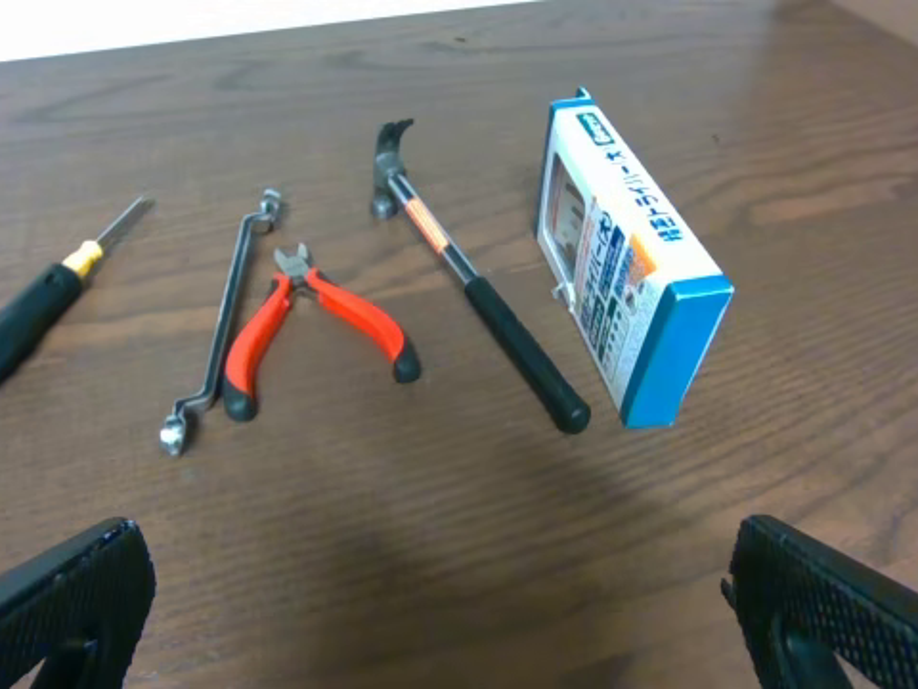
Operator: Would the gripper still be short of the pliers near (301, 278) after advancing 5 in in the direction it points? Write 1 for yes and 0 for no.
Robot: 1
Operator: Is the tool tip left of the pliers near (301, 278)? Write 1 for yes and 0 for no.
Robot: 0
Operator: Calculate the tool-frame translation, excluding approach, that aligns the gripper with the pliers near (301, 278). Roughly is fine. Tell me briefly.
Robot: Shift 2 in to the left and 1 in down.
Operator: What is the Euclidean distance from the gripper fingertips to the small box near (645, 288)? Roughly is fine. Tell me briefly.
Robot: roughly 6 in
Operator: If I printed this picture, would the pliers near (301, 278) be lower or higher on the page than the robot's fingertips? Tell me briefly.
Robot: The pliers near (301, 278) is higher in the picture.
